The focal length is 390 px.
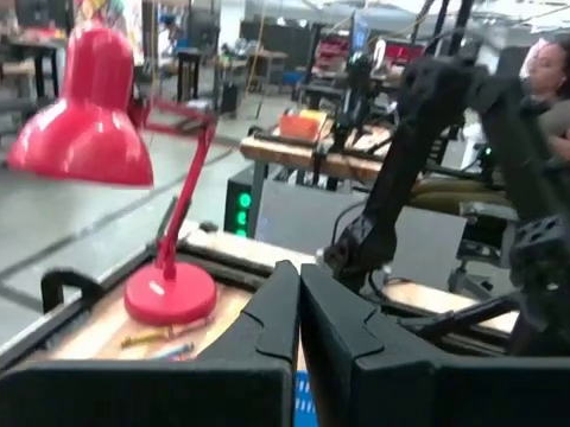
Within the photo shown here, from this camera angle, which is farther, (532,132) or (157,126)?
(157,126)

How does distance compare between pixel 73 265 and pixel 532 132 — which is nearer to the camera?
pixel 532 132

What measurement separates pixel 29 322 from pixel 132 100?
1.783 m

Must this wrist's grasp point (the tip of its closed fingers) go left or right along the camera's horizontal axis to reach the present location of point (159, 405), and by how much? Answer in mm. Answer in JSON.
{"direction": "left", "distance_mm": 16}

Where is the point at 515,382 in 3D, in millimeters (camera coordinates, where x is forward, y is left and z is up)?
(36, -21, -16)

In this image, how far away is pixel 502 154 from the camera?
0.392 m

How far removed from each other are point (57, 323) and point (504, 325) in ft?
2.367

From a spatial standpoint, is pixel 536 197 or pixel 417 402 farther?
pixel 536 197

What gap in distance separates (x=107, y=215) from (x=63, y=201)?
1.474 feet

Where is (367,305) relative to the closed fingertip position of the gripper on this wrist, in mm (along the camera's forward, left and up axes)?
(-31, -12, 1)

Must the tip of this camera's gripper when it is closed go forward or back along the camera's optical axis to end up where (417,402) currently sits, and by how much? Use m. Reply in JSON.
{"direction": "back", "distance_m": 0.067}

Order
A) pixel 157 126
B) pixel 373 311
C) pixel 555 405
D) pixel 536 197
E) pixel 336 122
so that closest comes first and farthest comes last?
1. pixel 555 405
2. pixel 373 311
3. pixel 536 197
4. pixel 157 126
5. pixel 336 122

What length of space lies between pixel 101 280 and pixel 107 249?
1954mm

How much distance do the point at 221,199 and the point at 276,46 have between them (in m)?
3.104

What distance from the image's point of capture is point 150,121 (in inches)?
16.88

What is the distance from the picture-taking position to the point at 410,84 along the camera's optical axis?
18.95 inches

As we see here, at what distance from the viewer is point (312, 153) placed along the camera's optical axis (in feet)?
5.575

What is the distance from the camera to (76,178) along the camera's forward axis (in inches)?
11.63

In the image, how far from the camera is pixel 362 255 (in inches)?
23.25

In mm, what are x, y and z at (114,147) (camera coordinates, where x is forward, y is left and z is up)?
(314, 143, 55)

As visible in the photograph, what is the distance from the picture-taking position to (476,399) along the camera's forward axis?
0.119ft

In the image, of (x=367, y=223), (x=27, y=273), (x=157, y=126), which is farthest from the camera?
(x=27, y=273)

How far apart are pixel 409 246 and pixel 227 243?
104.3cm

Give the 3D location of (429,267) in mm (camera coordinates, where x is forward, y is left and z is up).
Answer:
(1650, -606, -229)

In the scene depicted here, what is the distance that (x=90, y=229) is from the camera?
102.30 inches

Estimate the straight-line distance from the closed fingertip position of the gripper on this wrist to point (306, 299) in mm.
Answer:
24

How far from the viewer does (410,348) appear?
2.45 inches
